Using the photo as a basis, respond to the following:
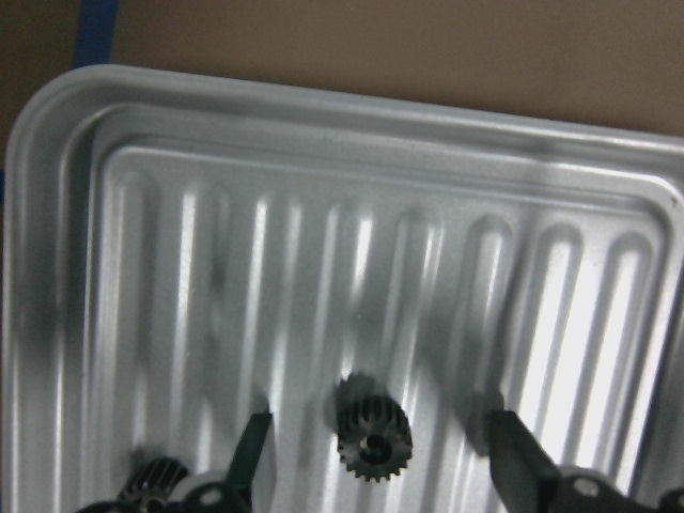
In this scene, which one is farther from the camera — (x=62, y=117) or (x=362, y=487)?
(x=362, y=487)

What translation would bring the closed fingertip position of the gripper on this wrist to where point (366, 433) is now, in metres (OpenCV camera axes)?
(-0.006, -0.008, -0.018)

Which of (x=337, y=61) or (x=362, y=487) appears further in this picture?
(x=362, y=487)

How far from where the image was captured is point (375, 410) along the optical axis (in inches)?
5.71

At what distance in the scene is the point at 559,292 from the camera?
14.6 centimetres

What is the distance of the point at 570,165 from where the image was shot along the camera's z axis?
5.50 inches

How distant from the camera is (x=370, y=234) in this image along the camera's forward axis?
0.143 meters

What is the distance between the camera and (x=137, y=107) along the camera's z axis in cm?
13.6

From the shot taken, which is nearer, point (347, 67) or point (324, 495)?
point (347, 67)

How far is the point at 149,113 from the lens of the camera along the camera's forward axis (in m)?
0.137

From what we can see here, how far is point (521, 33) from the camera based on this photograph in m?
0.136

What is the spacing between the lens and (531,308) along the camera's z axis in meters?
0.147

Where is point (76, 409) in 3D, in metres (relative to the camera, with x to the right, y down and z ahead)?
(-0.082, 0.047, 0.152)

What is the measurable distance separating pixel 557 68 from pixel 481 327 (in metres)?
0.076

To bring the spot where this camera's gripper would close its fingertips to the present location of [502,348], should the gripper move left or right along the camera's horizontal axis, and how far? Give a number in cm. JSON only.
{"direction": "right", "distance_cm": 3.6}

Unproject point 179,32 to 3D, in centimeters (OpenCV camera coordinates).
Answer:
(-4.5, -6.2, 13.6)

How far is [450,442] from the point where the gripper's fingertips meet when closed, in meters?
0.022

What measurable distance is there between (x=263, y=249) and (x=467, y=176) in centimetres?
6.2

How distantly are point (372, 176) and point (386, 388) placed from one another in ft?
0.210

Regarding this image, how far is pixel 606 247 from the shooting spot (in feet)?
0.472

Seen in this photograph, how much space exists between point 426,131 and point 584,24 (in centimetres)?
5.3

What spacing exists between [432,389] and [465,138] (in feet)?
0.246

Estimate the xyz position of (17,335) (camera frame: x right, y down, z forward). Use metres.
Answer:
(-0.094, 0.022, 0.143)

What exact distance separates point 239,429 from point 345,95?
0.340ft
